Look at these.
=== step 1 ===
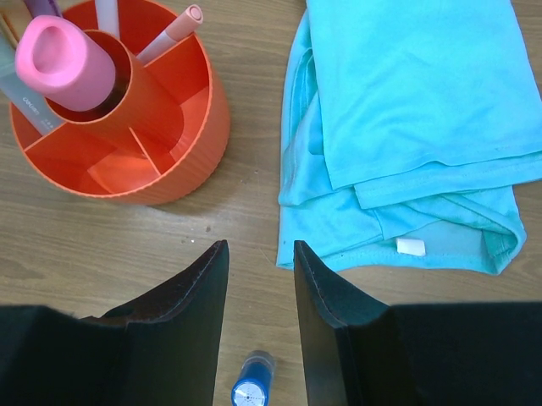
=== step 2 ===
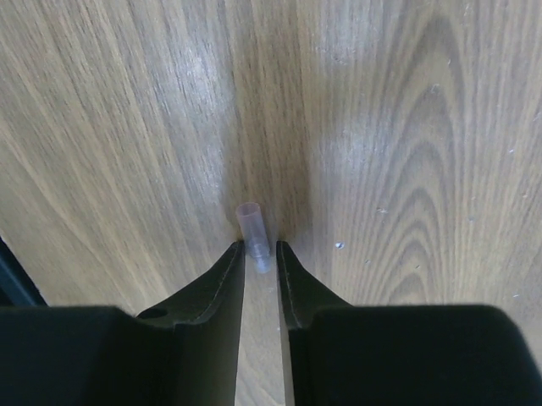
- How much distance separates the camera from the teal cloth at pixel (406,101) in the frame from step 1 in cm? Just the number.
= 29.3
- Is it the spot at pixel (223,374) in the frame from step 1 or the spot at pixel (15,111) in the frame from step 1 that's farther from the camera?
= spot at pixel (223,374) in the frame from step 1
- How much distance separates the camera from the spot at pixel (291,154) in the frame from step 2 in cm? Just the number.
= 12.7
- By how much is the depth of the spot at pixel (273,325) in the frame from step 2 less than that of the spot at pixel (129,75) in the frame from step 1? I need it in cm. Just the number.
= 3.5
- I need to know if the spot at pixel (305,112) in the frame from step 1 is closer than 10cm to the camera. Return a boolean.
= false
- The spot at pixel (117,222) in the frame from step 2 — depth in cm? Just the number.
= 14.7
